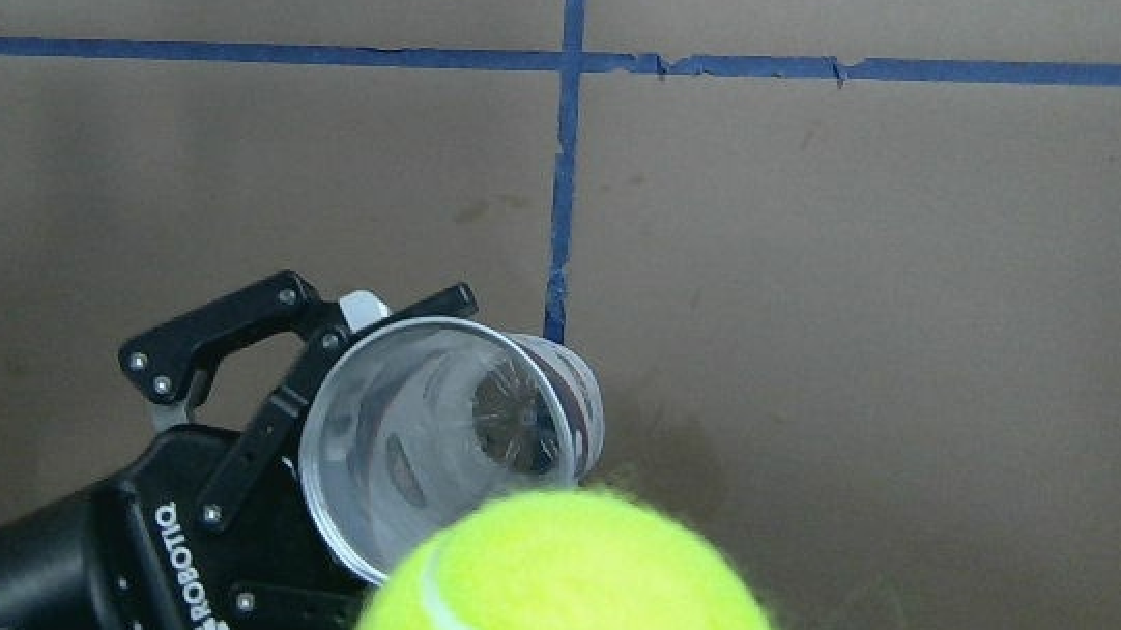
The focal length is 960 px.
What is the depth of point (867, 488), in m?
0.434
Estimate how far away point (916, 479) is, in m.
0.430
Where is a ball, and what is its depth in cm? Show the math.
Position in the image: (570, 606)
Edge pixels: (374, 595), (753, 595)
Span in pixels = 753 - 374 = 379 px
True span ≈ 6.1 cm
Distance from the camera = focal length × true span / span in pixels = 960 × 6.1 / 379 = 15.5 cm
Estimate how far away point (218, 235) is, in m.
0.509
